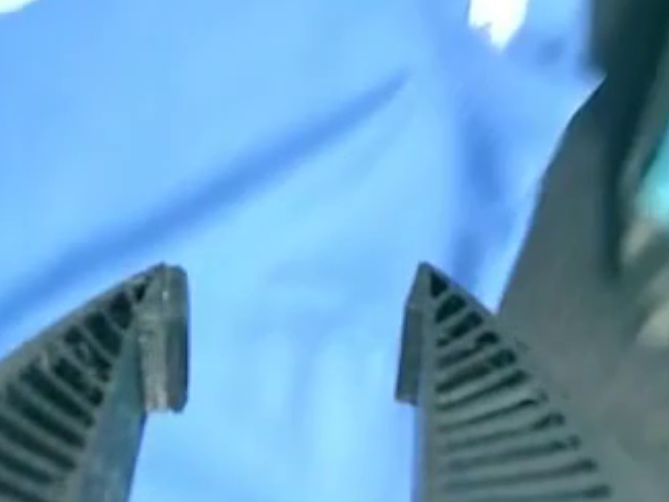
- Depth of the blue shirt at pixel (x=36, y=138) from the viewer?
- Approximately 241 mm.
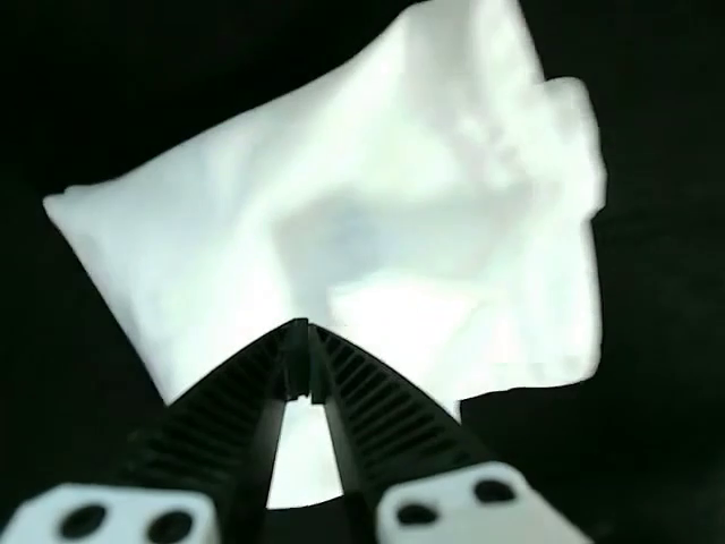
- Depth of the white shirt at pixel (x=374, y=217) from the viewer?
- Approximately 218 mm.
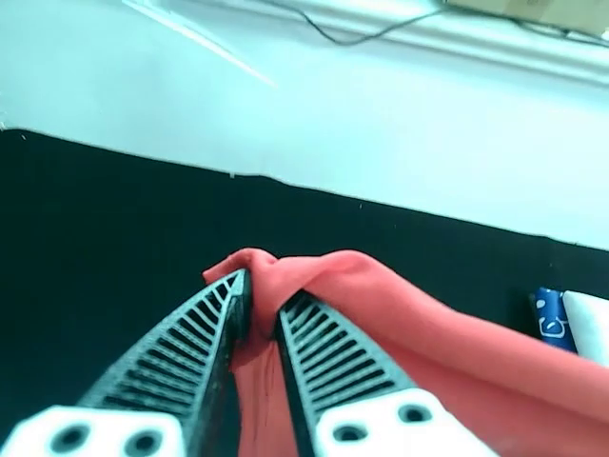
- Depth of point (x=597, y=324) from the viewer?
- Approximately 446 mm.
